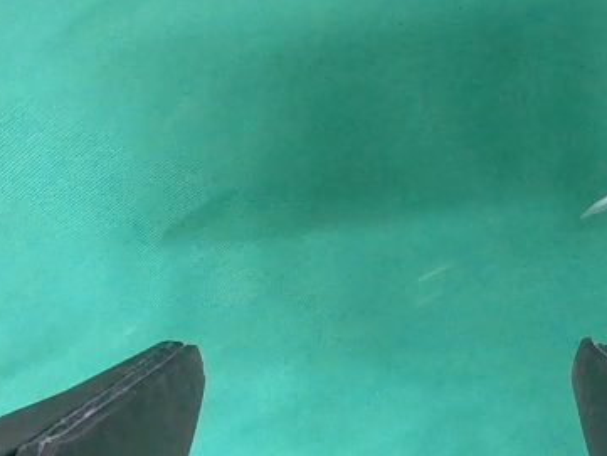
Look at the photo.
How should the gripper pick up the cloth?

Pinch a fold of it gently between the fingertips and lift slowly so that it doesn't snag.

How far apart are the surface at x=538, y=352 and the drape at x=392, y=167 in real space, point to point?

77 mm

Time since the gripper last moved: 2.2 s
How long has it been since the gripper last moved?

2.2 seconds

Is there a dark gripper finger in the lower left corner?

Yes, a dark finger reaches in from the lower left corner.

What's the 3D distance the surface at x=560, y=313 to the surface at x=36, y=113?

147 mm

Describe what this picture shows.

A close view of green fabric fills the frame, with dark gripper fingertips at the lower corners and a small pale sliver at the right edge.

How far from the camera would you say the drape at x=392, y=167 is?

166 mm

The surface at x=36, y=113 is how far from the camera?

165 mm

